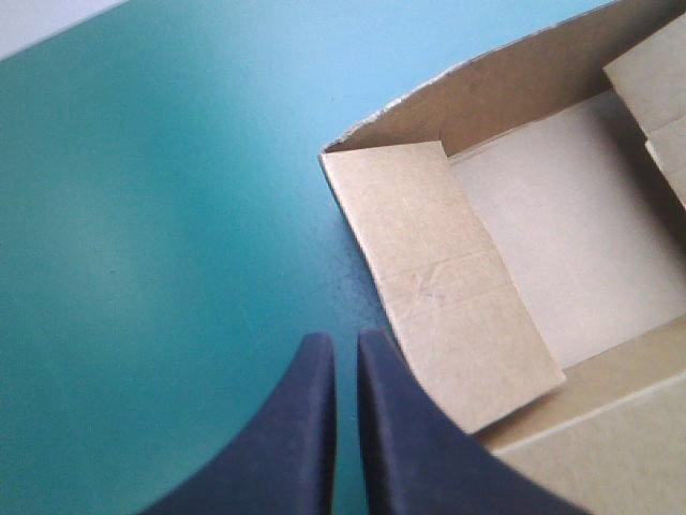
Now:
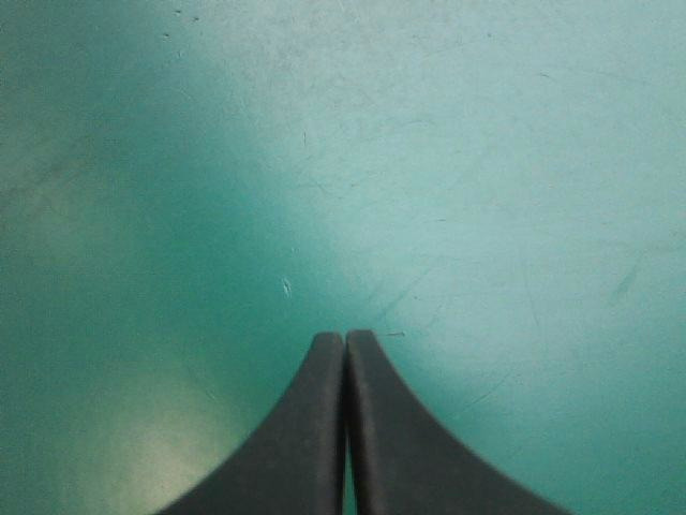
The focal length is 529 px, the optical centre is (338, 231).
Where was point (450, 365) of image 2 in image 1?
out of view
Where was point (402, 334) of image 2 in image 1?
out of view
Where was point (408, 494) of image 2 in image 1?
on the gripper
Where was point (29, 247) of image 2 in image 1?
out of view
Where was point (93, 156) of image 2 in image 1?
out of view
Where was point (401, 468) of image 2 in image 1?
on the gripper
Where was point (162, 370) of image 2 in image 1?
out of view
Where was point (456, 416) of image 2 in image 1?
out of view
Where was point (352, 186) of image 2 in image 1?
out of view
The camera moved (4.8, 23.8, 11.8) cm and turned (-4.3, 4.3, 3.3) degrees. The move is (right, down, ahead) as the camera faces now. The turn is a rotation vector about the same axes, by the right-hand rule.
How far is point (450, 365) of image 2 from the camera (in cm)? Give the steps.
Match in image 1: out of view, so can't triangulate
Estimated depth ~ 22.0 cm
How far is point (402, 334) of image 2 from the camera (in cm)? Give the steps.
Match in image 1: out of view, so can't triangulate
Estimated depth ~ 22.4 cm
